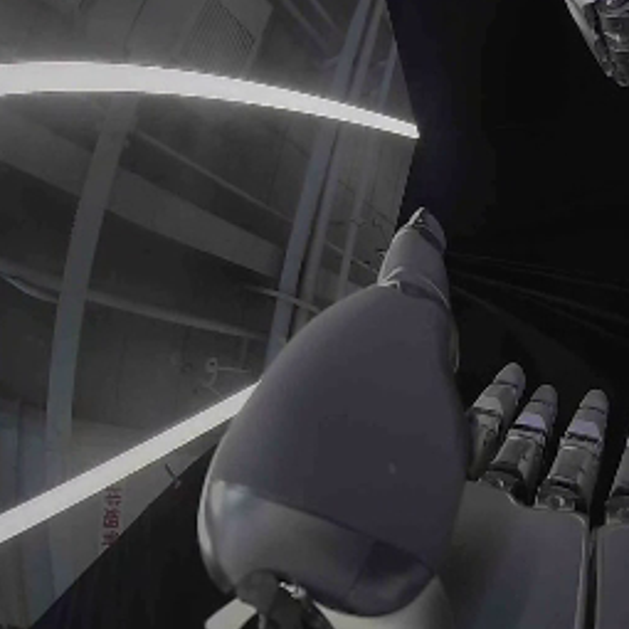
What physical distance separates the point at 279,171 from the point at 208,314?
3.276 feet

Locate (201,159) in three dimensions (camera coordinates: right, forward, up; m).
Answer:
(-0.821, 2.221, 0.829)

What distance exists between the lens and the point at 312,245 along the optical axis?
8.114 ft

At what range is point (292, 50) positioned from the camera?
2.54 m

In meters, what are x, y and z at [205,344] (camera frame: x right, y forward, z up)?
(-0.836, 2.573, -0.185)

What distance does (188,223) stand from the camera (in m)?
2.15

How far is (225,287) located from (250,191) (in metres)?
0.58

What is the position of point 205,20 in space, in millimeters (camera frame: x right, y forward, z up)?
(-963, 2217, 1760)

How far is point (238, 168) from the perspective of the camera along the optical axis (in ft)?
7.73

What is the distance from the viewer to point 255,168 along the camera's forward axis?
241.5 cm

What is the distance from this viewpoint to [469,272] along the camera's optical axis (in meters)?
1.19

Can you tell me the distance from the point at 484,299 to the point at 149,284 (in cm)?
209.2

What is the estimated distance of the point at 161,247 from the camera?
222.4cm

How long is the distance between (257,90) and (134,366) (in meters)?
1.77

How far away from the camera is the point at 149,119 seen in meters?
2.01

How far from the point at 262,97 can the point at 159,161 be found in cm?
88.7

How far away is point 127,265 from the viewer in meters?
2.15

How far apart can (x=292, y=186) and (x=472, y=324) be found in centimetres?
187.6
